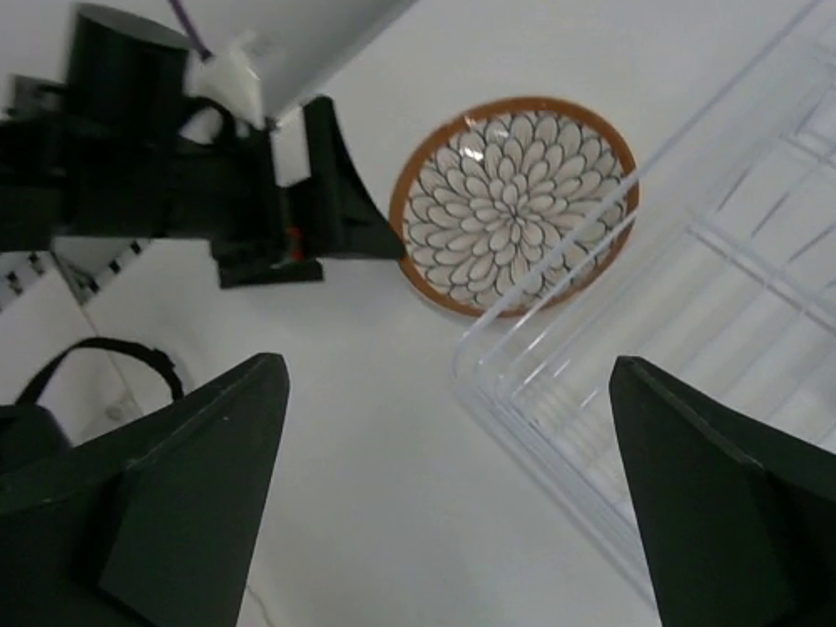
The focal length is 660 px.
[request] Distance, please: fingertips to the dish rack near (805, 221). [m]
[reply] 0.431 metres
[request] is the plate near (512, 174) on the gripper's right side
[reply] Yes
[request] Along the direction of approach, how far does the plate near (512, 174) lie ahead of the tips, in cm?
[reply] 35.8 centimetres
